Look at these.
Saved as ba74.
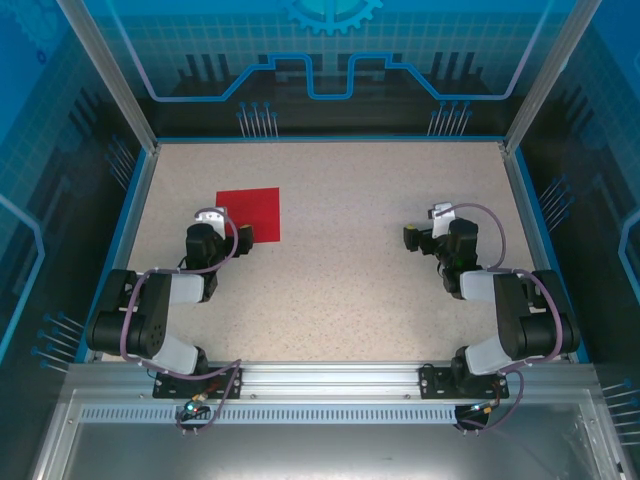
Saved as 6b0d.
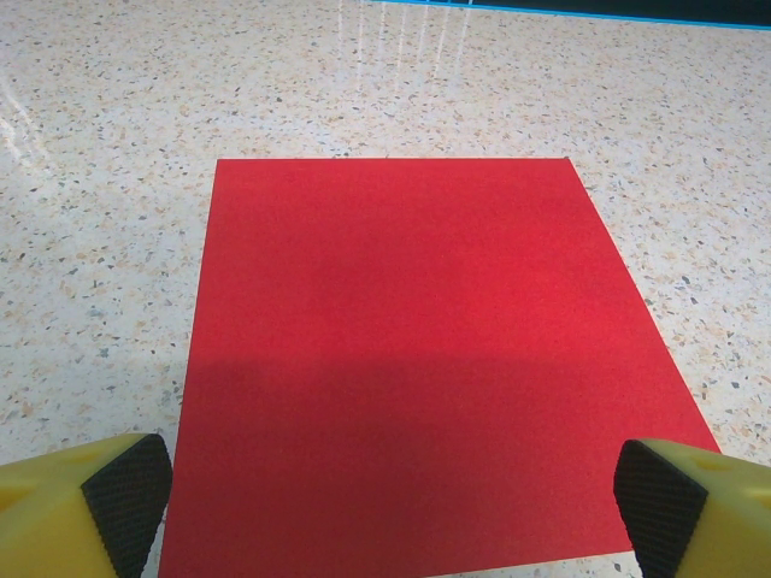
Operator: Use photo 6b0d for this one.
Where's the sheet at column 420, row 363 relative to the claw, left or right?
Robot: right
